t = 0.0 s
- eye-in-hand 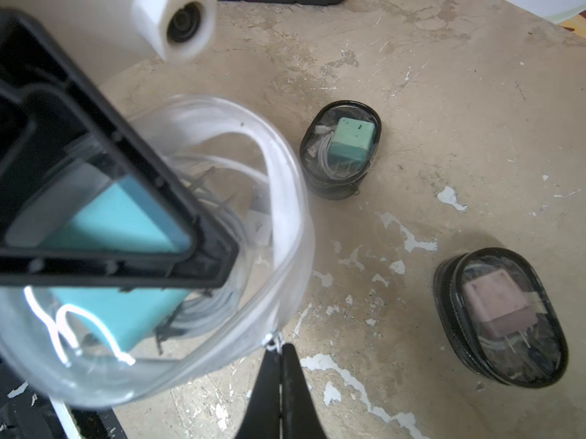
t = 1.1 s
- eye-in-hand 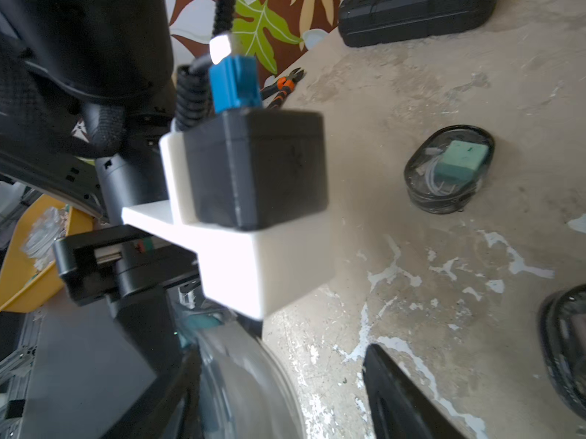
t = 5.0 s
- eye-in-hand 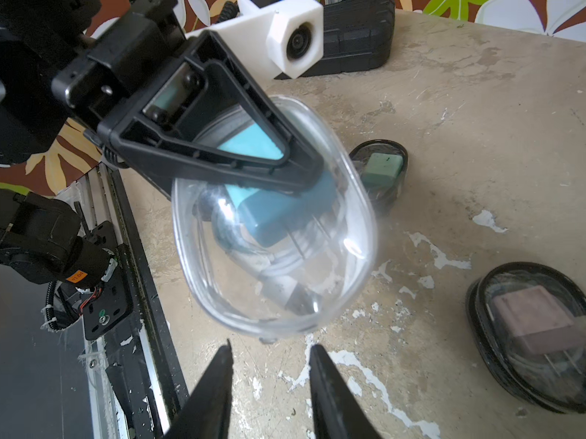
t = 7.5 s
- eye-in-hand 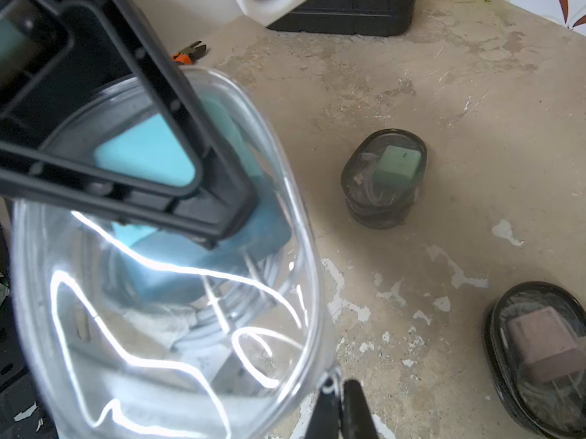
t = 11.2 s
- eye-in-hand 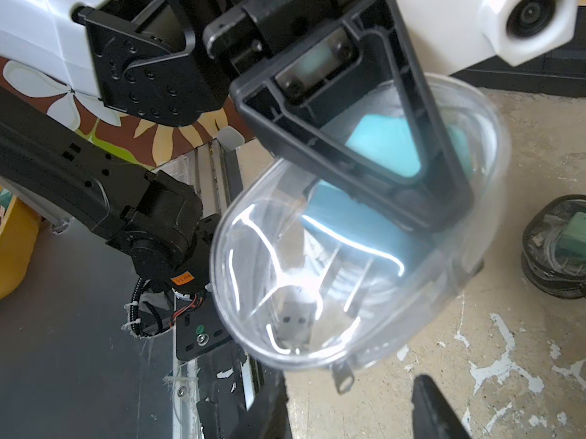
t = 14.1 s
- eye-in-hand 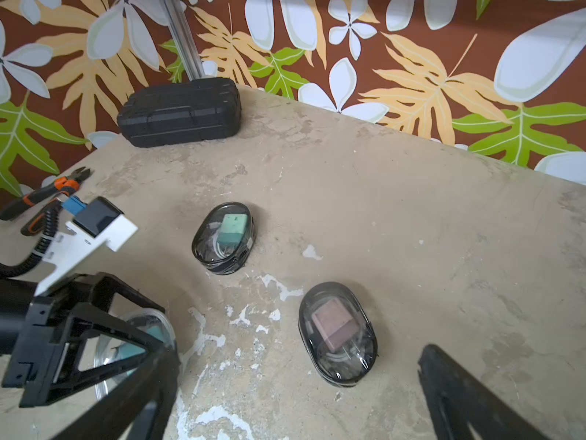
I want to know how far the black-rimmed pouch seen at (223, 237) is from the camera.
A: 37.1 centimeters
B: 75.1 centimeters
A
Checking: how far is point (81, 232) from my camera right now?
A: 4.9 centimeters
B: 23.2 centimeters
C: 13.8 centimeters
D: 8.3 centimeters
B
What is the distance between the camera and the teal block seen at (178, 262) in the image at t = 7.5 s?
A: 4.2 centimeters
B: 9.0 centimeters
B
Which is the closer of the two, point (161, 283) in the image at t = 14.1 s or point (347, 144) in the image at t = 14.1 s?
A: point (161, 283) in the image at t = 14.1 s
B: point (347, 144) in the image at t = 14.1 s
A
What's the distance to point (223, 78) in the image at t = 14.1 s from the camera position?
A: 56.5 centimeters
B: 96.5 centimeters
A
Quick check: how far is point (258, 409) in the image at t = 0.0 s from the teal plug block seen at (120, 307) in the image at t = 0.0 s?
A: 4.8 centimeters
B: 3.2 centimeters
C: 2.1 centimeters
A
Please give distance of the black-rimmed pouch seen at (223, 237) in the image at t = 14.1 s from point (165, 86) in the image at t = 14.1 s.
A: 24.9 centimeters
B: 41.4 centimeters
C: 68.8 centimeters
B
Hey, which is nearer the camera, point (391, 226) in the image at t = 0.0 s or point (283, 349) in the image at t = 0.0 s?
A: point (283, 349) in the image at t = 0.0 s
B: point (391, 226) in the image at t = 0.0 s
A
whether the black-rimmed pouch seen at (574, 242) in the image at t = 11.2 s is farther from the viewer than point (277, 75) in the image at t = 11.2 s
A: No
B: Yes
B
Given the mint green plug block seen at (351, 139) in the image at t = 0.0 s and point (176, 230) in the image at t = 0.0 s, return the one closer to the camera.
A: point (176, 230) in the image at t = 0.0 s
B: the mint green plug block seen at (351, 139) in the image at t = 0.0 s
A
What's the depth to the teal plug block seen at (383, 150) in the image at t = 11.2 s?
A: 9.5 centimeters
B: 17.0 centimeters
A
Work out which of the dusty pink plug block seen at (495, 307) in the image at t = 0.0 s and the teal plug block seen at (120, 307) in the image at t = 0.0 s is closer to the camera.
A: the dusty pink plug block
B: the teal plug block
B
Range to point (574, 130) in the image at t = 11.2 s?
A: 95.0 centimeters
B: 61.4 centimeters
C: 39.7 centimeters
C
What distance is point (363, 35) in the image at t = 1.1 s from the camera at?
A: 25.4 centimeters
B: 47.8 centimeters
B
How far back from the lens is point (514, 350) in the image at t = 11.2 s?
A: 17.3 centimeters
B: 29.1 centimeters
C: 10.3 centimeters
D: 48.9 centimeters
B
